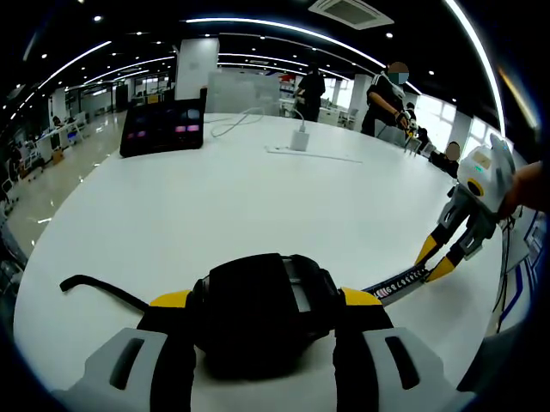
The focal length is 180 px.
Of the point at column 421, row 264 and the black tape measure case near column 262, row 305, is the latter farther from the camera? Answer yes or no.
no
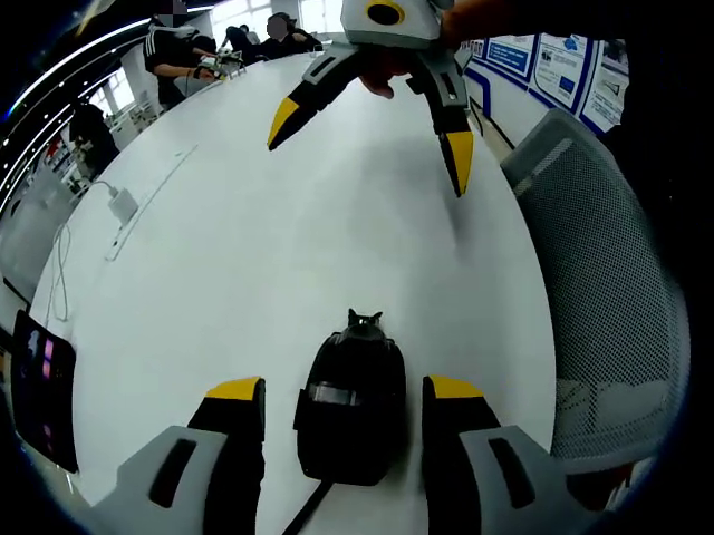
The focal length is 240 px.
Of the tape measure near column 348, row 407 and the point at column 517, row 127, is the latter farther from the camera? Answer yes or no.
yes
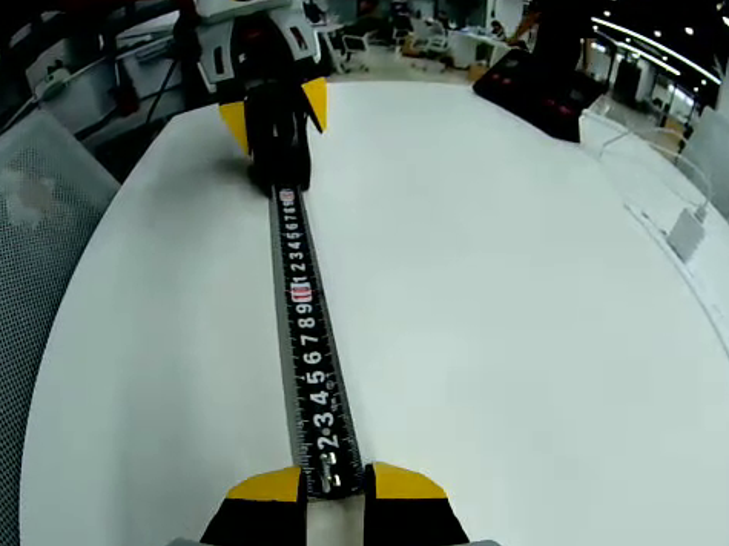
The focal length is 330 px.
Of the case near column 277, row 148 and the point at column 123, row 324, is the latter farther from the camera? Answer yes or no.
no
